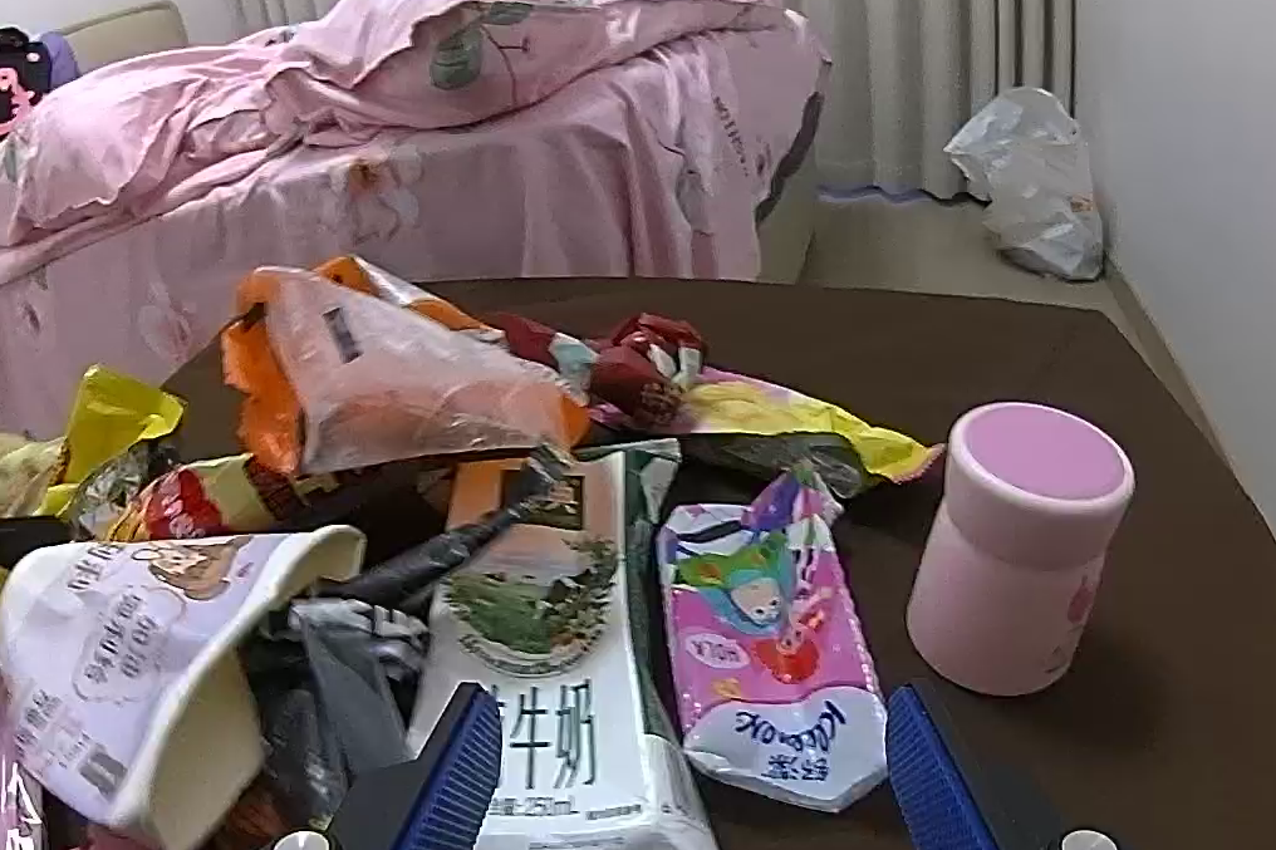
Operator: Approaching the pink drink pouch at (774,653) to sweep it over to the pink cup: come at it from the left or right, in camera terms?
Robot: left
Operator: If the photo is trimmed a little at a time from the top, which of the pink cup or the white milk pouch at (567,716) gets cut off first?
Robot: the pink cup
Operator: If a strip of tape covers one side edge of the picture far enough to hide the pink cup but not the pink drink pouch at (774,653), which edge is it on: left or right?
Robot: right
